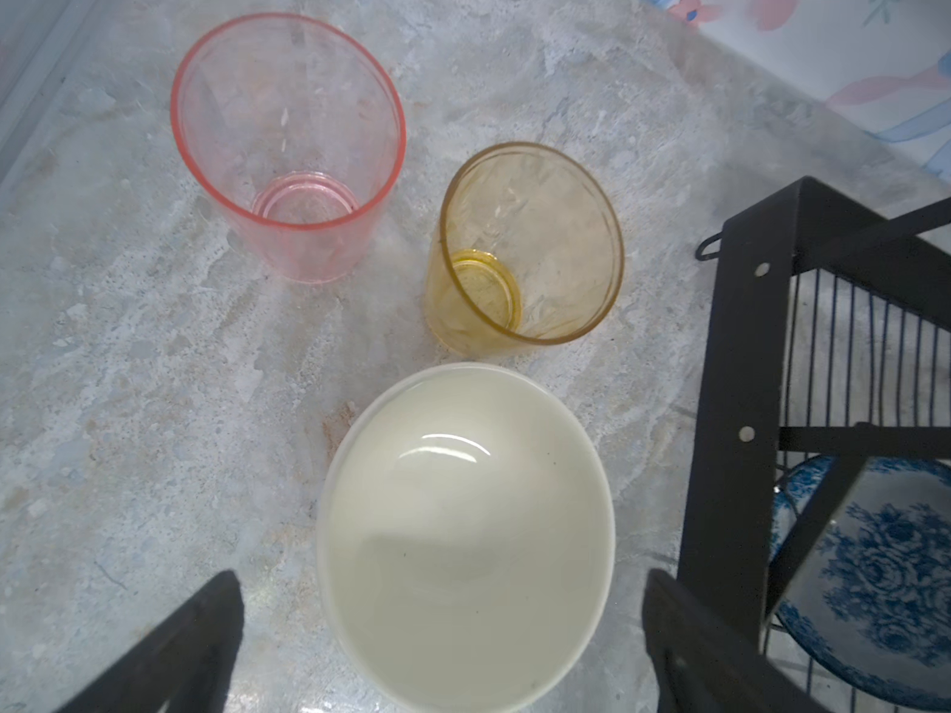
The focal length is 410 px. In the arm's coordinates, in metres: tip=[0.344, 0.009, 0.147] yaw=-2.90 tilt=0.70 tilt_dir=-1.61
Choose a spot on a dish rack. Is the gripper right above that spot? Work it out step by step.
Dish rack: pixel (871, 347)
Where the gripper would land: (381, 510)
Gap right in the image: about 0.393 m
Gap up in the image: about 0.103 m
Image right, in the arm's axes = (cos(yaw), sin(yaw)) = (cos(-2.90), sin(-2.90)) = (-0.971, -0.239)
Image up, in the arm's axes = (-sin(yaw), cos(yaw)) = (0.239, -0.971)
Move = gap right * image right + gap up * image up = 0.393 * (-0.971, -0.239) + 0.103 * (0.239, -0.971) = (-0.357, -0.194) m
Goal = tip + move = (0.344, 0.009) + (-0.357, -0.194) = (-0.013, -0.185) m
Length of the move = sqrt((-0.357)^2 + (-0.194)^2) = 0.406 m
Lined up (within 0.02 m)? 0.406 >= 0.02, so no
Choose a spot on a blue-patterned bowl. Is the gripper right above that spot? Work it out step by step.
Blue-patterned bowl: pixel (907, 605)
Where the gripper would land: (381, 510)
Gap right in the image: about 0.294 m
Gap up in the image: about -0.053 m
Image right, in the arm's axes = (cos(yaw), sin(yaw)) = (cos(-2.90), sin(-2.90)) = (-0.971, -0.239)
Image up, in the arm's axes = (-sin(yaw), cos(yaw)) = (0.239, -0.971)
Move = gap right * image right + gap up * image up = 0.294 * (-0.971, -0.239) + (-0.053) * (0.239, -0.971) = (-0.298, -0.019) m
Goal = tip + move = (0.344, 0.009) + (-0.298, -0.019) = (0.046, -0.010) m
Length of the move = sqrt((-0.298)^2 + (-0.019)^2) = 0.299 m
Lined up (within 0.02 m)? 0.299 >= 0.02, so no
